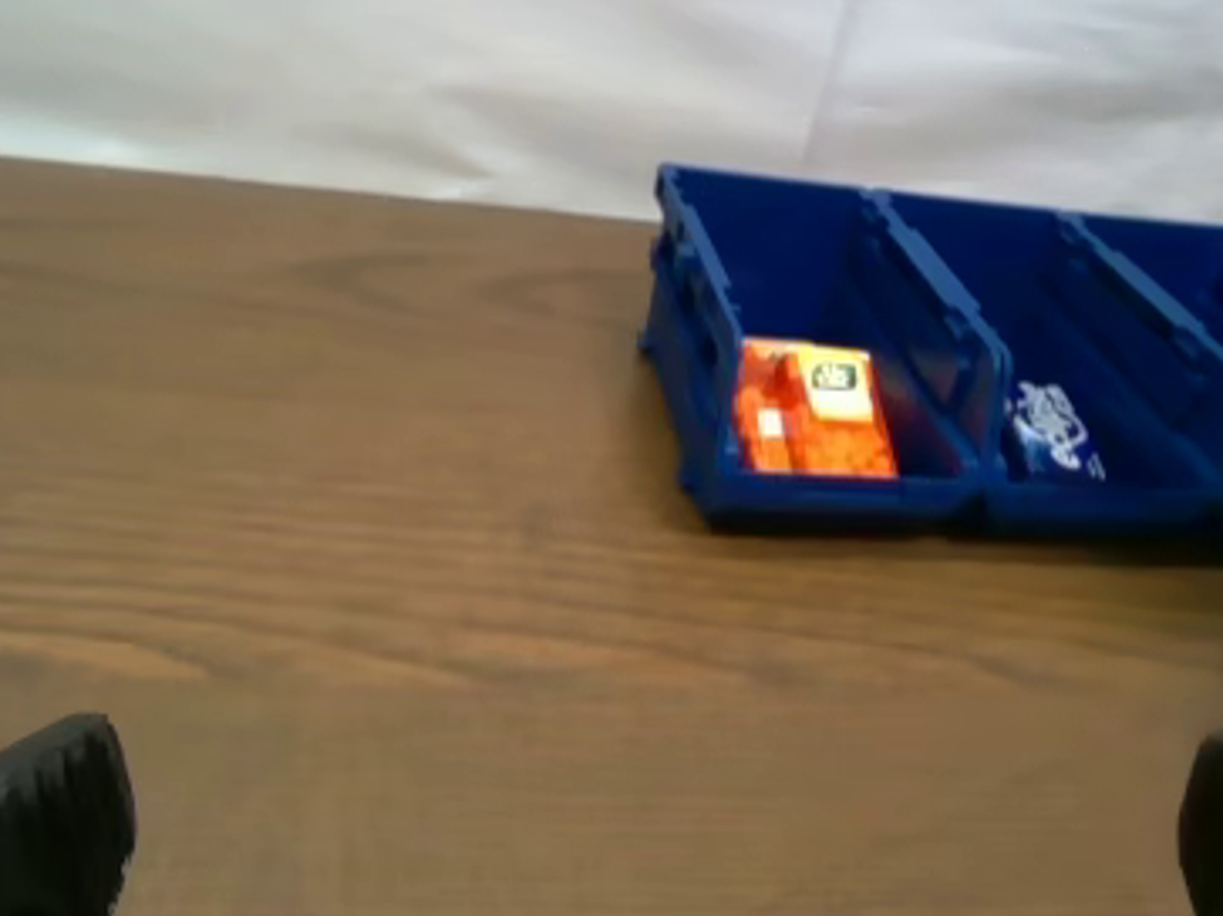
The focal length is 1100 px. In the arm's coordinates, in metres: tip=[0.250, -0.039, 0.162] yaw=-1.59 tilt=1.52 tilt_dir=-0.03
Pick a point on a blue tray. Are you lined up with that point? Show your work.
Blue tray: pixel (1190, 385)
Where the gripper would land if it went straight down: below the picture
Error right in the picture ≈ 0.213 m
Error up in the picture ≈ 0.306 m
Picture right, in the arm's axes = (cos(yaw), sin(yaw)) = (cos(-1.59), sin(-1.59)) = (-0.019, -1.000)
Picture up, in the arm's axes = (-sin(yaw), cos(yaw)) = (1.000, -0.019)
Move = error right × picture right + error up × picture up = 0.213 × (-0.019, -1.000) + 0.306 × (1.000, -0.019) = (0.302, -0.219) m
New position = tip + move = (0.250, -0.039) + (0.302, -0.219) = (0.552, -0.258) m
Length of the move = √(0.302² + (-0.219)²) = 0.373 m
Lined up (within 0.02 m)? 0.373 ≥ 0.02, so no
